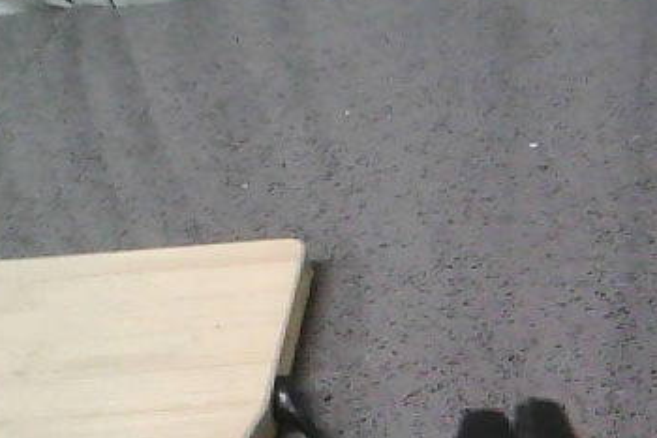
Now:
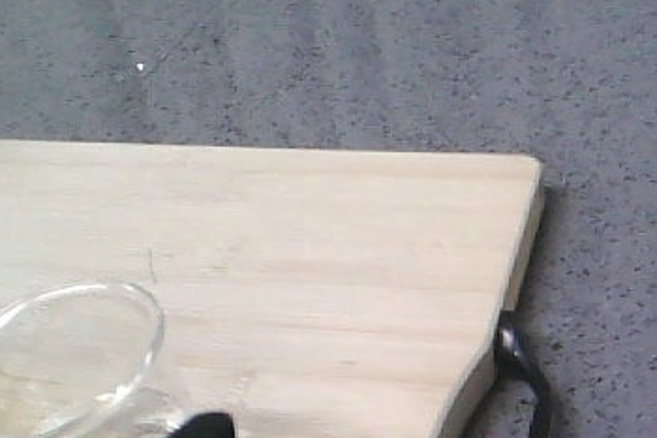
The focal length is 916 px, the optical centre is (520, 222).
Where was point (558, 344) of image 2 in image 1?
[329, 396]
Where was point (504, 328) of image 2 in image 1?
[279, 390]
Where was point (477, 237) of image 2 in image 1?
[252, 316]
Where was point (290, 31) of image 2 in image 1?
[64, 136]
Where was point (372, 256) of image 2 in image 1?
[160, 345]
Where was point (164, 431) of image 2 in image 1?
out of view
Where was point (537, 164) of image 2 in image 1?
[301, 245]
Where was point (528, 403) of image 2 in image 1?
out of view
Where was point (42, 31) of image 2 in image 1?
out of view
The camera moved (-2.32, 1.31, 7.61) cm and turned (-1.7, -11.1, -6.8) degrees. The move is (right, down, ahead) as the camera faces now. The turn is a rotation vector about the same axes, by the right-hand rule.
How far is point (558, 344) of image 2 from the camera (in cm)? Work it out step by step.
Same point in image 1: (329, 396)
Lens distortion: small
Corrected for the turn = (329, 396) rotated by (1.7, 11.1, 6.8) degrees = (492, 352)
Parallax in x = 492 - 558 = -66 px
Pixels from centre = 492 - 520 = -28 px
Depth = (focal length * move right - pixels from centre * move ahead) / parallax = (916 * (-2.32) - (-28) * 7.61) / (-66) = (-2125.12 - (-213.08)) / (-66) = -1912.04 / (-66) = 29.0 cm
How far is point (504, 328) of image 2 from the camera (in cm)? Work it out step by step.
Same point in image 1: (279, 390)
Lens distortion: small
Corrected for the turn = (279, 390) rotated by (1.7, 11.1, 6.8) degrees = (446, 339)
Parallax in x = 446 - 504 = -58 px
Pixels from centre = 446 - 520 = -74 px
Depth = (focal length * move right - pixels from centre * move ahead) / parallax = (916 * (-2.32) - (-74) * 7.61) / (-58) = (-2125.12 - (-563.14)) / (-58) = -1561.98 / (-58) = 26.9 cm
